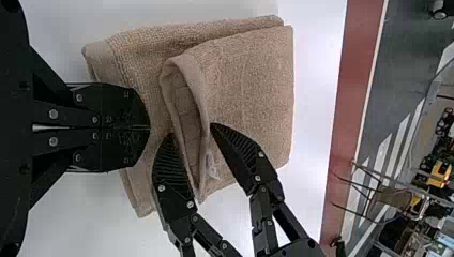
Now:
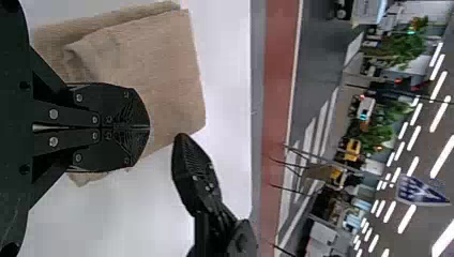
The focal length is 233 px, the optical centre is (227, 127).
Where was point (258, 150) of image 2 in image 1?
hidden
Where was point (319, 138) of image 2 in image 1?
[395, 157]
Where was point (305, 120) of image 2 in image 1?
[380, 134]
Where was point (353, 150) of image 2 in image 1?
[440, 175]
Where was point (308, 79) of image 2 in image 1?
[388, 89]
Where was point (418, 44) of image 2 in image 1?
out of view
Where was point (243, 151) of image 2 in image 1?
[321, 179]
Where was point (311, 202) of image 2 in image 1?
[378, 229]
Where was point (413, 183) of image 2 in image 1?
out of view
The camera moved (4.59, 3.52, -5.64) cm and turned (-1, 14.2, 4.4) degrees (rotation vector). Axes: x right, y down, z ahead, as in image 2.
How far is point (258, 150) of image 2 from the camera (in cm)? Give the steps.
Same point in image 1: hidden, so can't triangulate
Depth by eye ≈ 293.7 cm
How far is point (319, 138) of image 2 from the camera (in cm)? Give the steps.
Same point in image 1: (395, 157)
Lens distortion: small
With the camera's turn undone = (395, 157) rotated by (1, -14.2, -4.4) degrees = (320, 140)
Shift in y = 140 − 138 = 2 px, too small to triangulate
Depth by eye ≈ 556.3 cm
